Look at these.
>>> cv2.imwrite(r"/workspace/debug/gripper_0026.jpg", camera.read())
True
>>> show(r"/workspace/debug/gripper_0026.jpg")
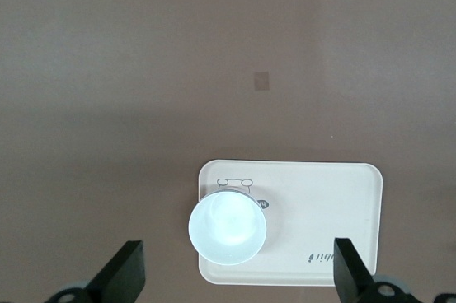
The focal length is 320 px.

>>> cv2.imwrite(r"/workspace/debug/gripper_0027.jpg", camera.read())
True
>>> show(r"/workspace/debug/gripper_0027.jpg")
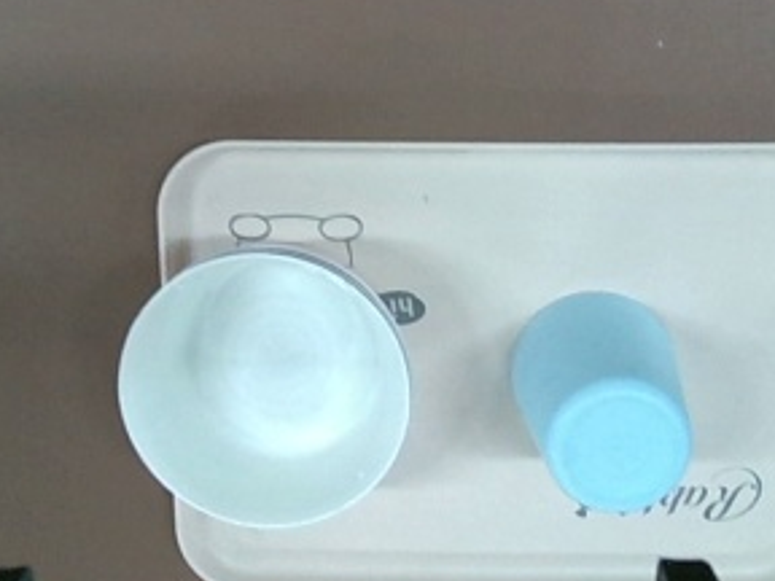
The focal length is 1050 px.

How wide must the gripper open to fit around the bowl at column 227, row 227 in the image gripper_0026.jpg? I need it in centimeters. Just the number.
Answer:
11.7
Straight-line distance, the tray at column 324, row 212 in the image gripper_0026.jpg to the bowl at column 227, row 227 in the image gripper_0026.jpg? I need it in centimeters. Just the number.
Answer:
16.6
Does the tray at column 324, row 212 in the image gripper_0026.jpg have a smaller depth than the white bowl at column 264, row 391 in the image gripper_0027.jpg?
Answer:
Nope
